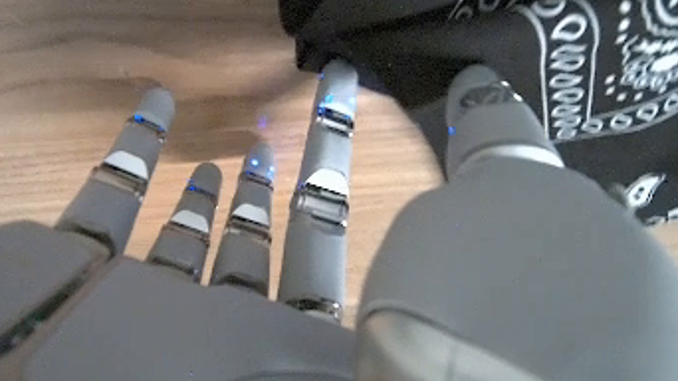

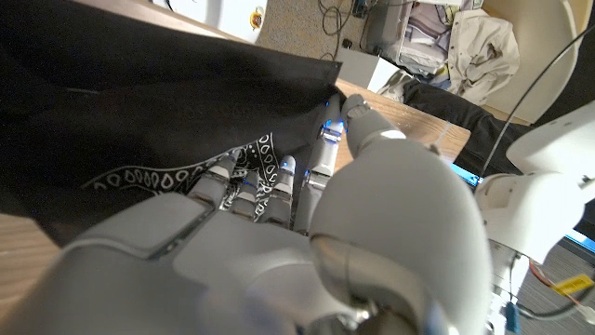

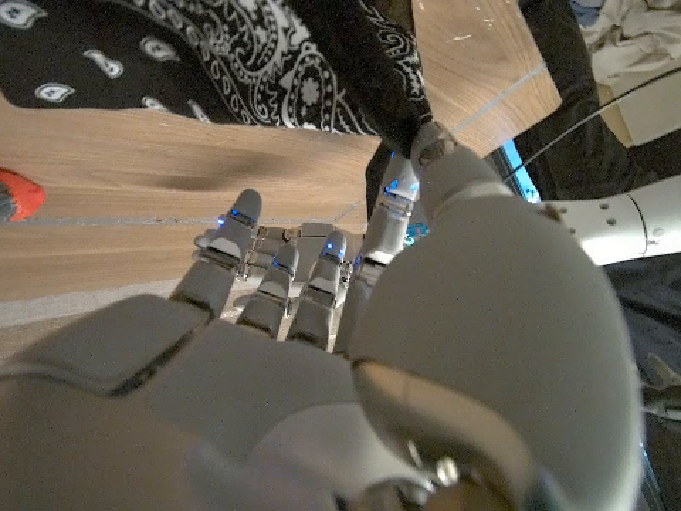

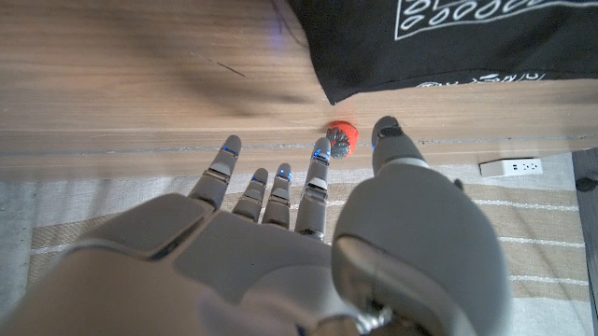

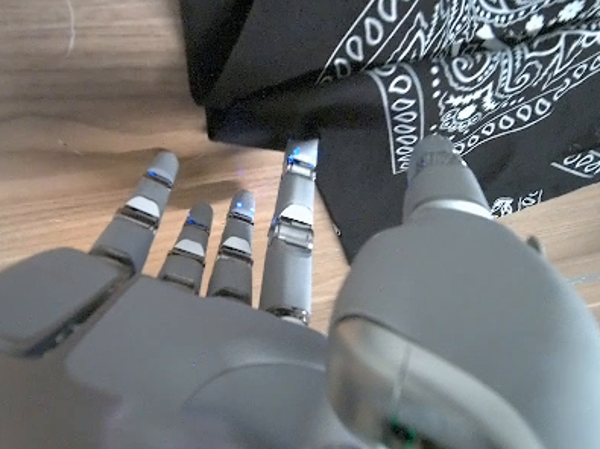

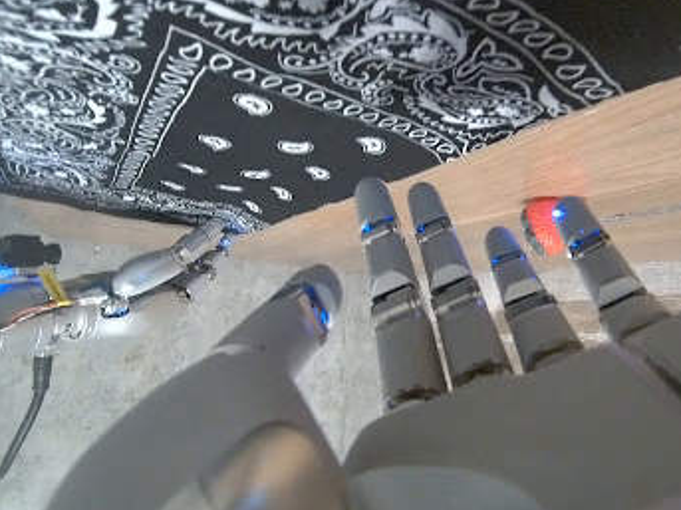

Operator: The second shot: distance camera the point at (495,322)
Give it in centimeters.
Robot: about 22.6 centimetres
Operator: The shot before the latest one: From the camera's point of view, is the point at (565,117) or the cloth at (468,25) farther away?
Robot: the point at (565,117)
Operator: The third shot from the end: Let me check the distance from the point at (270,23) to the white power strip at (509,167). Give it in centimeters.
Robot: about 81.3 centimetres
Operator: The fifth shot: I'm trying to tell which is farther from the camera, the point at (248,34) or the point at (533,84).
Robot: the point at (533,84)
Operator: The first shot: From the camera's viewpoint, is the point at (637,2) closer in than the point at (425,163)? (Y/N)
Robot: Y
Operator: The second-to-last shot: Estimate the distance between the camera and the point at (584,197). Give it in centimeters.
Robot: about 31.8 centimetres
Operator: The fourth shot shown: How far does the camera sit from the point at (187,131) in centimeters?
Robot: about 25.2 centimetres
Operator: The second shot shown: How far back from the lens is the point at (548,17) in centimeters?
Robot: about 80.0 centimetres
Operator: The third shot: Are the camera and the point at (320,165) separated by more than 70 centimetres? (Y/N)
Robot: N
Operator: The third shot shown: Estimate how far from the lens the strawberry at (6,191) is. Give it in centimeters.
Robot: about 28.2 centimetres
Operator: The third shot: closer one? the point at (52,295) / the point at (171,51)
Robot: the point at (171,51)
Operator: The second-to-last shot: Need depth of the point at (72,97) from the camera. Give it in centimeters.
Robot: about 14.3 centimetres
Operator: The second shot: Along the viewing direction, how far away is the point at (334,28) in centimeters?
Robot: about 93.6 centimetres
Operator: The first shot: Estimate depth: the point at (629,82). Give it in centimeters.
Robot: about 18.7 centimetres
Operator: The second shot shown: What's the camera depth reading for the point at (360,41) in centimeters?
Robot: about 102.6 centimetres
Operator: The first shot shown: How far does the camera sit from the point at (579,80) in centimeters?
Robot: about 18.2 centimetres
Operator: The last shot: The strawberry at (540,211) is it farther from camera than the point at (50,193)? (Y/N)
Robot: N
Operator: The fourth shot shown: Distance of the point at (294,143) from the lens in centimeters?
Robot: about 33.2 centimetres
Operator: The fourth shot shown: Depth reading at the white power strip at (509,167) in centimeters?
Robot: about 61.9 centimetres
